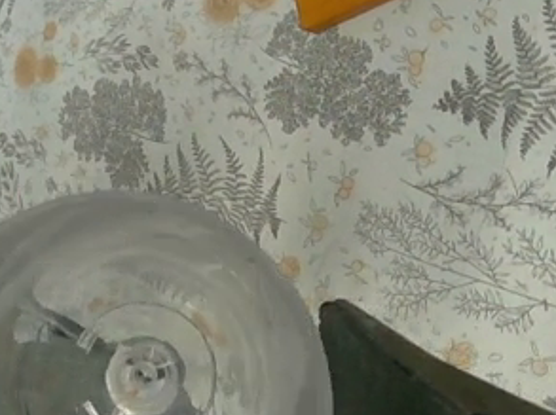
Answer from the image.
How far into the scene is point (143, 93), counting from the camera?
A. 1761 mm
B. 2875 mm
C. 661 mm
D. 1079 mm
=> C
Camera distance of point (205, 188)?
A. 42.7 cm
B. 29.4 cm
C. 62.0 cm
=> C
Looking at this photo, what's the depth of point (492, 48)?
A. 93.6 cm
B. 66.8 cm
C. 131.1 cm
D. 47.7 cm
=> D
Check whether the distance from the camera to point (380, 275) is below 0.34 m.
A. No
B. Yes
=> A
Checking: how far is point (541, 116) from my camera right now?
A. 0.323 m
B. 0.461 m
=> B
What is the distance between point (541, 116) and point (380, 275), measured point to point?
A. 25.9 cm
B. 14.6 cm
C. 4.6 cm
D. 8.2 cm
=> B
